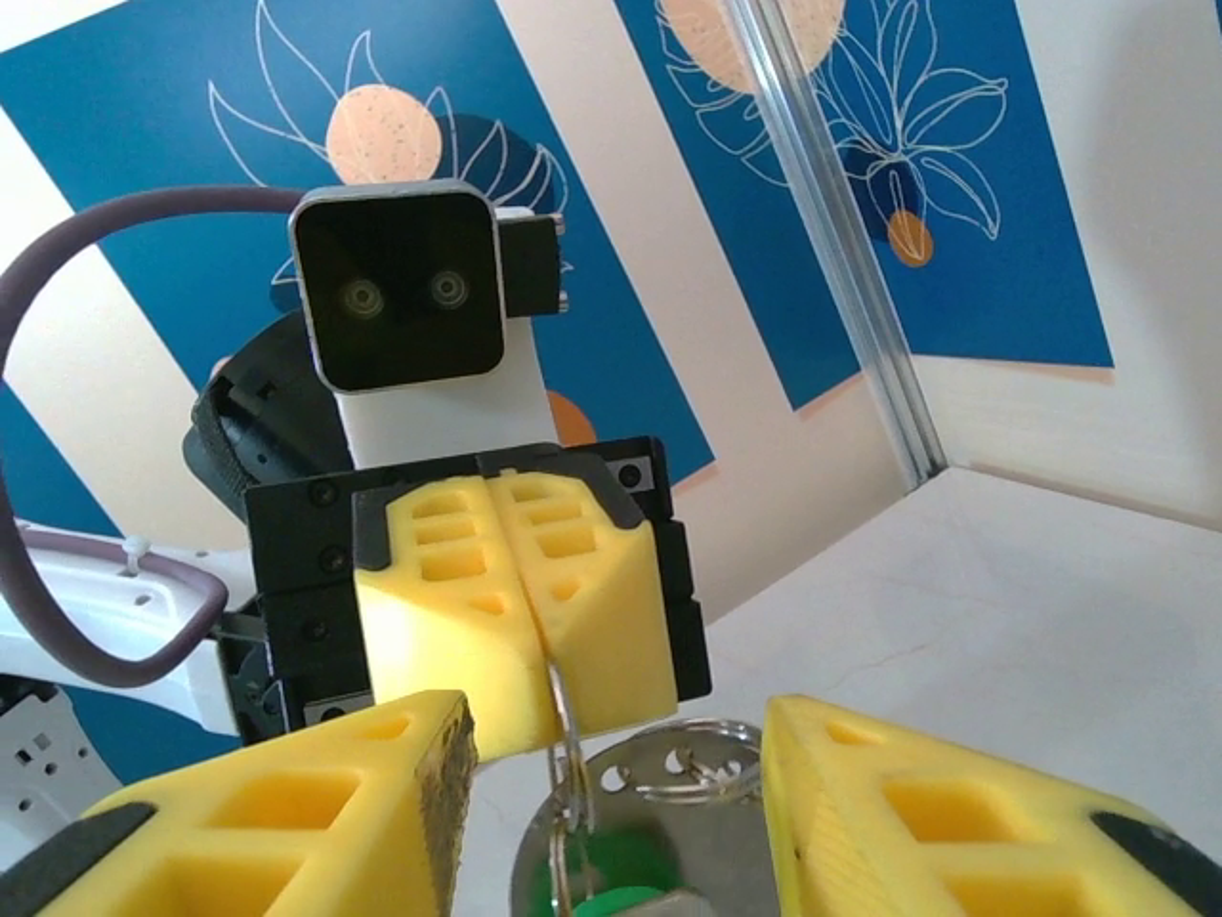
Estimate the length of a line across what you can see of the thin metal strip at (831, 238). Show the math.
Real size: about 5.5 cm
Opposite edges: (813, 246), (863, 227)
Apparent size = sqrt((863 - 813)^2 + (246 - 227)^2) = 53 px
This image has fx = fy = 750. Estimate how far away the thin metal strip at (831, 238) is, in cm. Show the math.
Distance from the camera = focal length * real size / apparent size = 750 * 5.5 / 53 = 77.8 cm
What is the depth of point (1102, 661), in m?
0.521
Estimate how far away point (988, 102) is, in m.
0.585
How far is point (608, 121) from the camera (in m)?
0.738
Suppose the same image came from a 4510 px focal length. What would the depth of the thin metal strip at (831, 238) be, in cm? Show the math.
Distance from the camera = focal length * real size / apparent size = 4510 * 5.5 / 53 = 468.0 cm
